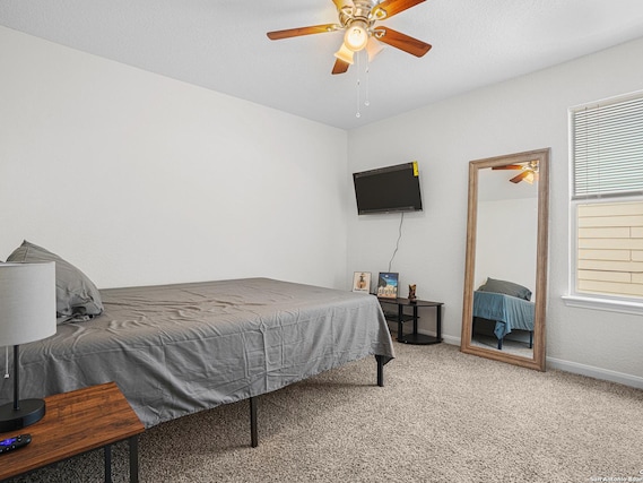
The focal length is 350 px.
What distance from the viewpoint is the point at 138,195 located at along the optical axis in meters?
3.23

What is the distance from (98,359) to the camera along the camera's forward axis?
145cm

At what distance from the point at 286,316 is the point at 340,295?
654 mm

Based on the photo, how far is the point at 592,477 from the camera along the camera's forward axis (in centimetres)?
160

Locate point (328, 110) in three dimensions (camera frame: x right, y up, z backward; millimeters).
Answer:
(82, 1556, -4183)

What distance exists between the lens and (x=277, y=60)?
306 centimetres

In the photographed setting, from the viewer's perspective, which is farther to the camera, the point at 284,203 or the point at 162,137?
the point at 284,203

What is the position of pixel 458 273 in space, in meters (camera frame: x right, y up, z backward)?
(1.46, -0.34, -3.74)

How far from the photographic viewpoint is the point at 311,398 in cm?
241

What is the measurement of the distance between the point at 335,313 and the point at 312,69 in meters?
2.22

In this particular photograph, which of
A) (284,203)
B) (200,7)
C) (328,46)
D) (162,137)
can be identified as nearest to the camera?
(200,7)

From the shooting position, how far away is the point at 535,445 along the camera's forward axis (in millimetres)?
1858

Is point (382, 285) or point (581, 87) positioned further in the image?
point (382, 285)

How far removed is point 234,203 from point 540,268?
306cm

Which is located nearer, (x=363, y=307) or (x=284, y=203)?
(x=363, y=307)

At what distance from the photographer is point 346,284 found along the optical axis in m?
4.95

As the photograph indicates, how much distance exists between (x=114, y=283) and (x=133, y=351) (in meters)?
1.84

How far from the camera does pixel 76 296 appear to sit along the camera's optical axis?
1.73 m

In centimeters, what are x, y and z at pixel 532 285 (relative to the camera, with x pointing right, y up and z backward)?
(188, -39, -312)

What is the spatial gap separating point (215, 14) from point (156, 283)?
2.29 m

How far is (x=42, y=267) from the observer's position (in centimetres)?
109

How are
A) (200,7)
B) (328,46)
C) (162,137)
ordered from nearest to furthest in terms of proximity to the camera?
1. (200,7)
2. (328,46)
3. (162,137)

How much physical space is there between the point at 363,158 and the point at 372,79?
4.70 ft
